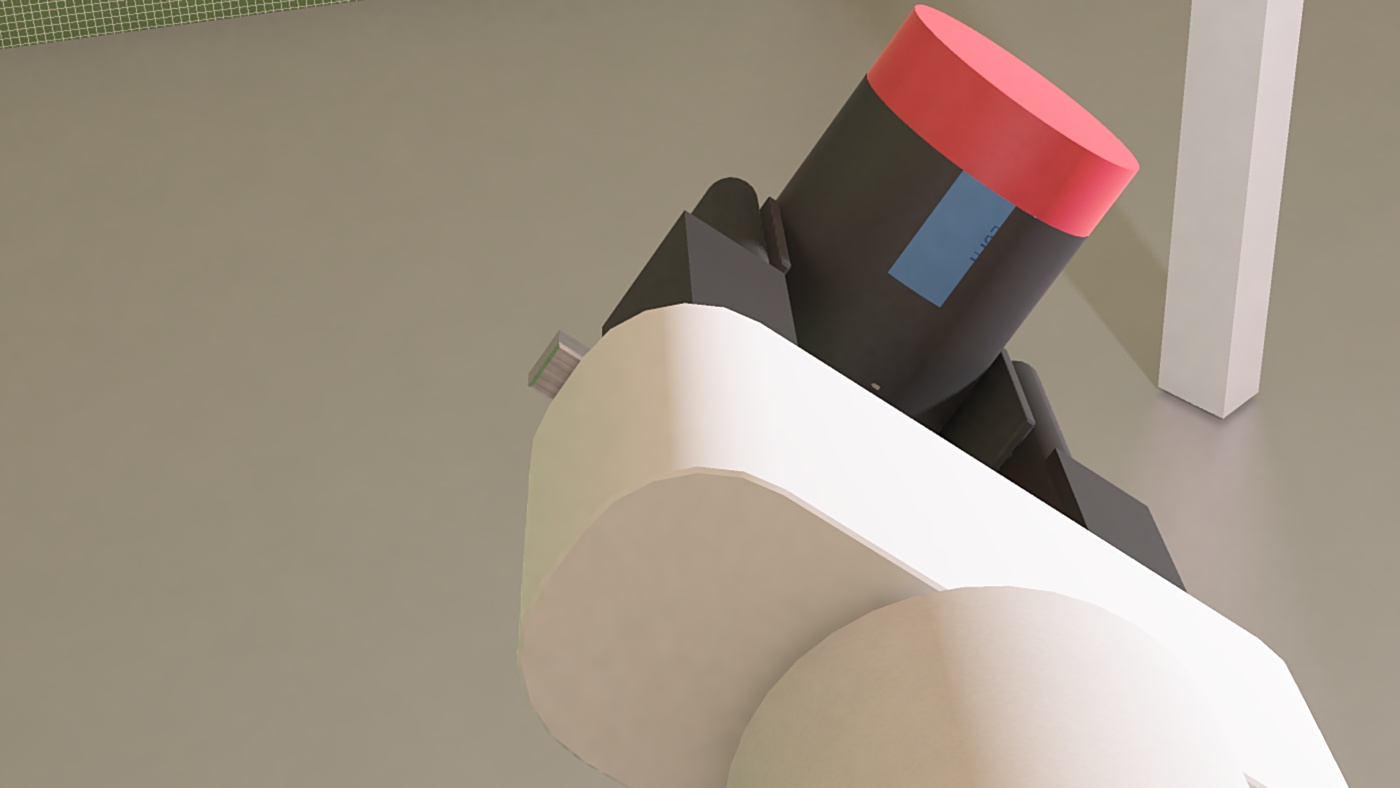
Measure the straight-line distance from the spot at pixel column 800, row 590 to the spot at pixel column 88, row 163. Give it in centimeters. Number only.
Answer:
220.6
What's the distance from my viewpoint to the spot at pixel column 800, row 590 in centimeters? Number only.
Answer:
32.9
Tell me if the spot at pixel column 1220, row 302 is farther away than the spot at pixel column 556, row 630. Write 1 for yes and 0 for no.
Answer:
1
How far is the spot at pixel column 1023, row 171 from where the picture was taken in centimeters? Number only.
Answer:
47.3
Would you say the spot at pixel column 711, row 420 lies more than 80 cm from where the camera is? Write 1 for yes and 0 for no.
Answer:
0
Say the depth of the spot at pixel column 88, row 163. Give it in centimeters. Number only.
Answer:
245.0
